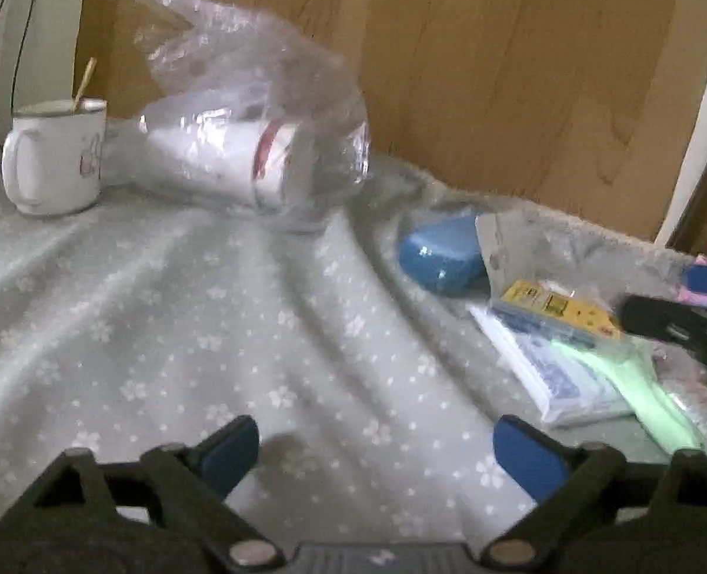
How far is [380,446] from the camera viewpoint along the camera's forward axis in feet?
0.542

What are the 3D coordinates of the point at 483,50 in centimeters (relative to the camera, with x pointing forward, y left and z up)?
(38.2, -12.6, 24.1)

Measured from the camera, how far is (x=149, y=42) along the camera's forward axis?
1.105 ft

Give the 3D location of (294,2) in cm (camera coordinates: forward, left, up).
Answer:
(37.3, 6.3, 28.9)

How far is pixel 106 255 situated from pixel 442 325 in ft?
0.702

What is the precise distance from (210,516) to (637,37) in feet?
1.759

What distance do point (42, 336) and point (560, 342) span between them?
0.890 feet

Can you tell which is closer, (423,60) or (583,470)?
(583,470)

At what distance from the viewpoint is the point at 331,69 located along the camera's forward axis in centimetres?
36.8

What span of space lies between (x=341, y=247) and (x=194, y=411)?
163 mm

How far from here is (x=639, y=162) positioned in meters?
0.421

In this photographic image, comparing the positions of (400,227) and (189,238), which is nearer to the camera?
(189,238)

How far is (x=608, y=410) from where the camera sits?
195mm

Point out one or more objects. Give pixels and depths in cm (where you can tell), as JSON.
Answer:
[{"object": "clear plastic bag", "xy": [254, 110]}, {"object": "white mug", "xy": [57, 154], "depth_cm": 26.4}, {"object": "green cloth", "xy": [648, 386], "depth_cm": 19.1}, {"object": "grey flowered bedcover", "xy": [136, 328], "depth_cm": 19.2}, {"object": "blue case", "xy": [442, 257], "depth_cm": 28.1}, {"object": "wooden board", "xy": [489, 34], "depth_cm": 37.2}]

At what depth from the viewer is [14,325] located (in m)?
0.170

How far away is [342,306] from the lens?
0.246 meters

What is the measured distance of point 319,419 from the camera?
0.169 m

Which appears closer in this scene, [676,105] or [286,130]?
[286,130]
